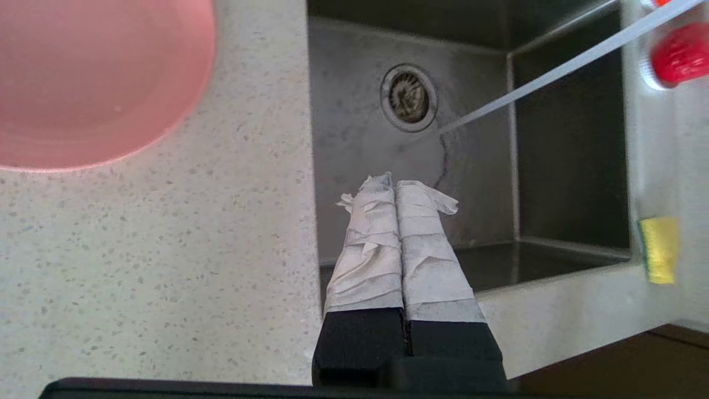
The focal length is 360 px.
Q: Measured side to side, is the sponge at (658,249) larger than 10 centimeters? True or false?
A: False
Q: If I'm looking through this camera, how far away is the sponge at (658,249)? Tell me briefly.
A: Roughly 51.3 centimeters from the viewpoint.
Q: Report the longest visible dimension of the sponge at (658,249). Tell me briefly.
A: Estimated 9.6 centimeters.
Q: Compute the norm of the vector from the sponge at (658,249) to the sink at (354,127). Tell me briefly.
A: About 47.8 centimeters, straight-line.
Q: Farther one, the sink at (354,127) or the plate at (94,77)? Answer in a sentence.
A: That's the sink.
